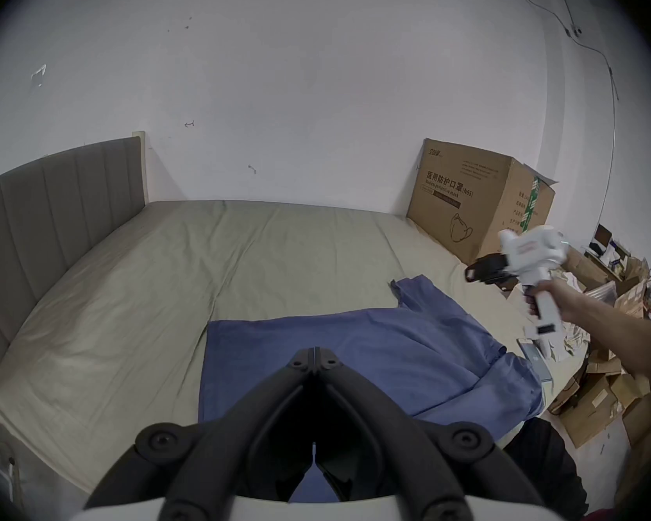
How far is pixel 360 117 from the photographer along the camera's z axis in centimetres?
97.5

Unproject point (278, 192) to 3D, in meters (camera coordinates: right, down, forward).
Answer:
(-0.242, -0.349, 1.093)

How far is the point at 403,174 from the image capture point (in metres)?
1.19

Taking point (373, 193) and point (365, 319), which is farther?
point (373, 193)

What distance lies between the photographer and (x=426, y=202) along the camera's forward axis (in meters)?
1.14

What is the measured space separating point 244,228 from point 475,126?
1.53 m

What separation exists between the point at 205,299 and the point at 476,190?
1060 mm

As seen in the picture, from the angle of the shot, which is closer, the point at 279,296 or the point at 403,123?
the point at 279,296

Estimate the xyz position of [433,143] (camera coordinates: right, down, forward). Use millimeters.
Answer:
(612, -647, 1039)

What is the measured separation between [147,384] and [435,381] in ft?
1.63

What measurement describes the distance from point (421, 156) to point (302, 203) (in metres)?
0.76

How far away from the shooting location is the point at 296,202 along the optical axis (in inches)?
44.96

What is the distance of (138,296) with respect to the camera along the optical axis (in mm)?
383

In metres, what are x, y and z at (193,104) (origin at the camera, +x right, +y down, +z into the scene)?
(-0.615, -0.741, 0.756)

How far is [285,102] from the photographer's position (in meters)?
0.87

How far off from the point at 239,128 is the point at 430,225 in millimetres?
1087

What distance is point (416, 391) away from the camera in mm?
325

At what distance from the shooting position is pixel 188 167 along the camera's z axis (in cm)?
90.7

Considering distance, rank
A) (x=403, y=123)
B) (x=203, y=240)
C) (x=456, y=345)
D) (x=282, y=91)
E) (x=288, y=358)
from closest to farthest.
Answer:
(x=288, y=358) < (x=456, y=345) < (x=203, y=240) < (x=282, y=91) < (x=403, y=123)

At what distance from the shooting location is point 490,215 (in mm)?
733

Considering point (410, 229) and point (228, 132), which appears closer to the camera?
point (228, 132)

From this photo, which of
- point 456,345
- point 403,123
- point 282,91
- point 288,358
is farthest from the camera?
point 403,123

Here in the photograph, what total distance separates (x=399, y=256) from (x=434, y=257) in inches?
7.24
